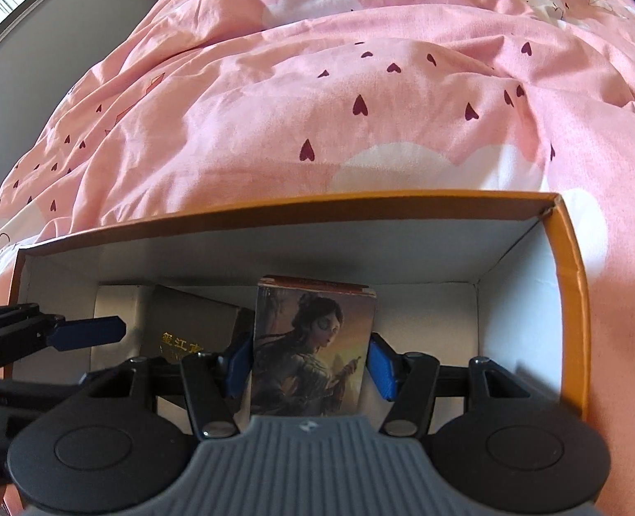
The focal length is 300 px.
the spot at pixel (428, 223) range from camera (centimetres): 10
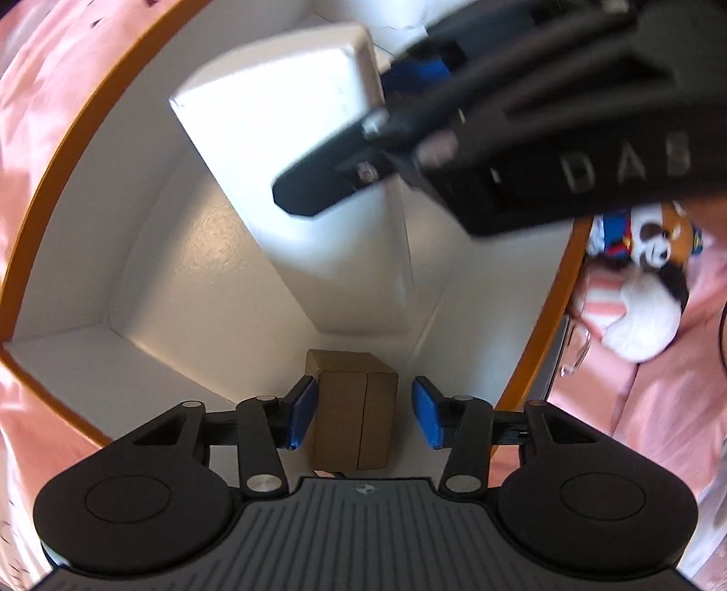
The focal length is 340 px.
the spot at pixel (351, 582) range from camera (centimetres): 4
